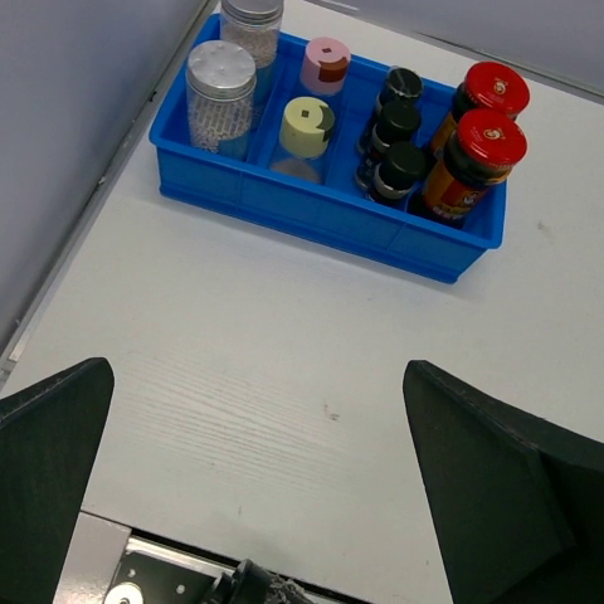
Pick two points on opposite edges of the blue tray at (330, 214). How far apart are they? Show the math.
Physical size ~ 20.7 cm
Opposite edges: (309, 239), (365, 59)
Size in the image = sqrt((365 - 309)**2 + (239 - 59)**2) = 189 px
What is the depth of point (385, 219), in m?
0.455
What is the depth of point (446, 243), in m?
0.466
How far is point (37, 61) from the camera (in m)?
0.393
